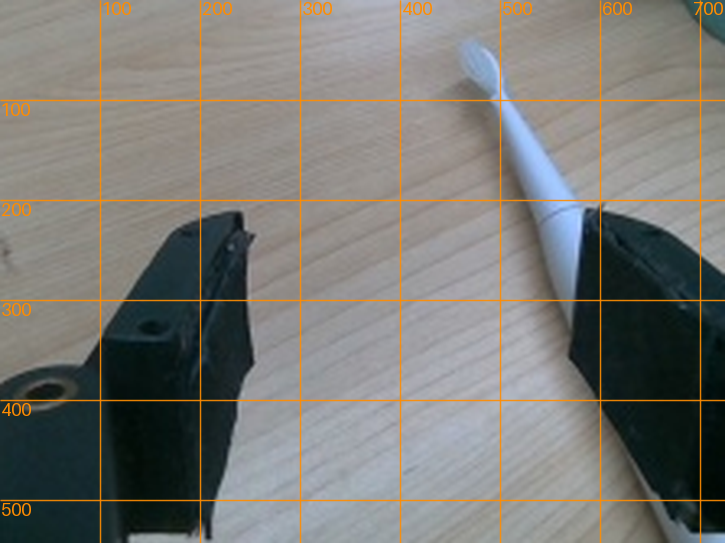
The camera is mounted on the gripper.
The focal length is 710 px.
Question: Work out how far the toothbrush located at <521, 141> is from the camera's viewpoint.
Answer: About 0.244 m.

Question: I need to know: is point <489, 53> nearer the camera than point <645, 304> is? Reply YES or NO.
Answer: NO.

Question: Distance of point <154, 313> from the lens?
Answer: About 0.075 m.

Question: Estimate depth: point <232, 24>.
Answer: About 0.285 m.

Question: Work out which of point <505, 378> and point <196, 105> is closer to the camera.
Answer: Point <505, 378>.

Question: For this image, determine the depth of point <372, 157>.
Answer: About 0.256 m.

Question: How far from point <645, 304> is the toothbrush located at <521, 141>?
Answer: About 0.169 m.

